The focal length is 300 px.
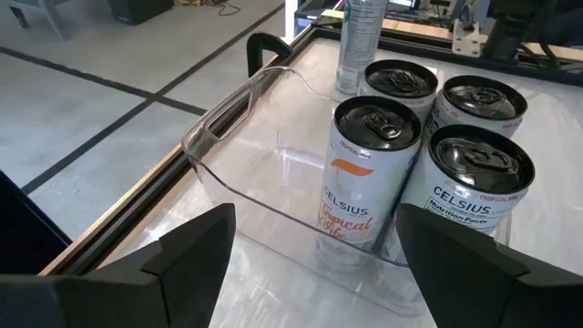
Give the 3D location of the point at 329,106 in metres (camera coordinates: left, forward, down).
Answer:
(-0.057, 0.470, -0.096)

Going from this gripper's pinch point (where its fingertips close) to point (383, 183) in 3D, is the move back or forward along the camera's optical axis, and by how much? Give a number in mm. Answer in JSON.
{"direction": "forward", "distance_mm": 70}

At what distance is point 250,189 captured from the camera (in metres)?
0.35

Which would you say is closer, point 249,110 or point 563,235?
point 563,235

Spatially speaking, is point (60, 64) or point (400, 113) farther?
point (60, 64)

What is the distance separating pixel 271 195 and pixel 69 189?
5.459 ft

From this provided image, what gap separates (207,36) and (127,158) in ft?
5.66

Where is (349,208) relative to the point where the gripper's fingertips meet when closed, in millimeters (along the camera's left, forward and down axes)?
(-28, 92, 9)

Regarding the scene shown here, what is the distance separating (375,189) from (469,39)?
592 millimetres

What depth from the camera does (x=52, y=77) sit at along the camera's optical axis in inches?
92.92

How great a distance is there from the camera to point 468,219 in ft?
0.54

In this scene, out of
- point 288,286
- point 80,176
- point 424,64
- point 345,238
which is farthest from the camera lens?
point 80,176

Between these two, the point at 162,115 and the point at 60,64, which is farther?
the point at 60,64

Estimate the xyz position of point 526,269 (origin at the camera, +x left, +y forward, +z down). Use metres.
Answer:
(-0.049, 0.061, 0.021)

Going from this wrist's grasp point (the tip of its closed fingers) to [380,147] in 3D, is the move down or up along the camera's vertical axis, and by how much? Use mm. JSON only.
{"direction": "up", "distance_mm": 30}

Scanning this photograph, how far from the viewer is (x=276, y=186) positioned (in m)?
0.35

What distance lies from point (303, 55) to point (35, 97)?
250.4cm

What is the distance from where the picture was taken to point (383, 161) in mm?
169

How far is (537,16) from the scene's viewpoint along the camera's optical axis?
47.6 cm

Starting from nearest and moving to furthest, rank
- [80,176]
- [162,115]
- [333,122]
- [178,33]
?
[333,122]
[80,176]
[162,115]
[178,33]

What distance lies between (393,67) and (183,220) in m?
0.26

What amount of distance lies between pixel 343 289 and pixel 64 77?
294.5 cm

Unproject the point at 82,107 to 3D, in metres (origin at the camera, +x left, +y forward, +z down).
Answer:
(1.491, 2.063, -0.413)

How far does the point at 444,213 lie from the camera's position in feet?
0.55

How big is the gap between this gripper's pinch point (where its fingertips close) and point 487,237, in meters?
0.05

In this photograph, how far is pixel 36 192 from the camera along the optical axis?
152.6 centimetres

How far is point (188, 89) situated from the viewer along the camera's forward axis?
2.22 m
